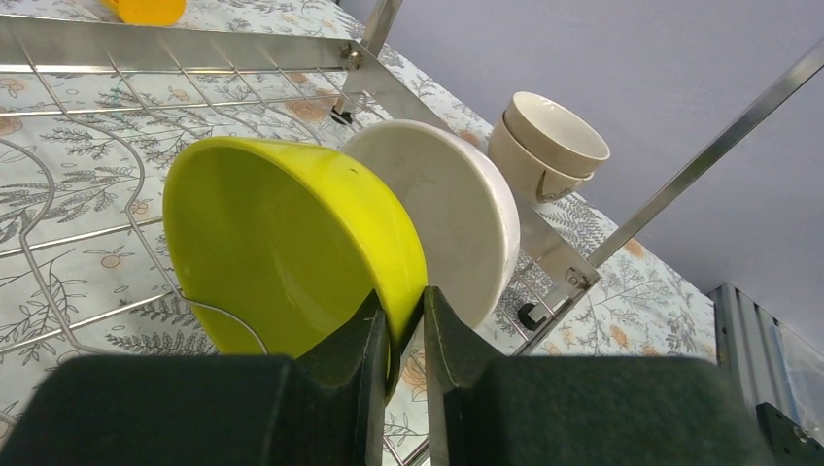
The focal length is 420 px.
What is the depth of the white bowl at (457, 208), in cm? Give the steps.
Actual size: about 8.8 cm
Edge pixels: (394, 119), (505, 289)
Size in the image = sqrt((505 - 394)^2 + (289 - 119)^2) = 203 px
Distance from the camera = focal length * actual size / size in the image = 420 * 8.8 / 203 = 18.2 cm
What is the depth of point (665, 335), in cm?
41.3
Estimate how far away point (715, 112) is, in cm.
49.1
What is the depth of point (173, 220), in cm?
16.1
